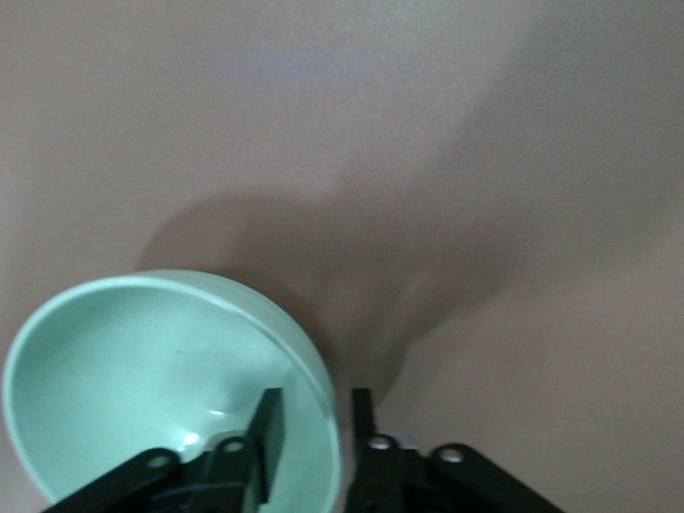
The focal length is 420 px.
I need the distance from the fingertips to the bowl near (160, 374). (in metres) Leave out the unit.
0.077
